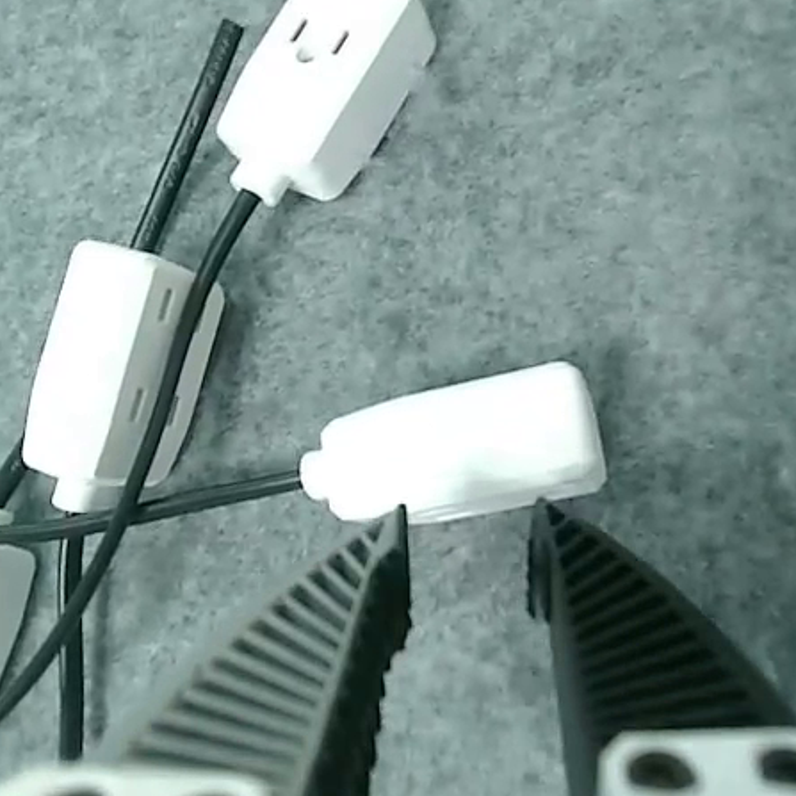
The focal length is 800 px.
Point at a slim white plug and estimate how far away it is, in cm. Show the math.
Location: (333, 70)
Edges: (257, 46), (388, 125)
Span in the image = sqrt((388 - 257)^2 + (125 - 46)^2) = 153 px
Real span ≈ 3.2 cm
Distance = focal length * real span / span in the image = 800 * 3.2 / 153 = 16.7 cm
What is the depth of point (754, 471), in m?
0.15
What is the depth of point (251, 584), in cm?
17.1
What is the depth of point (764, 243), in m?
0.16
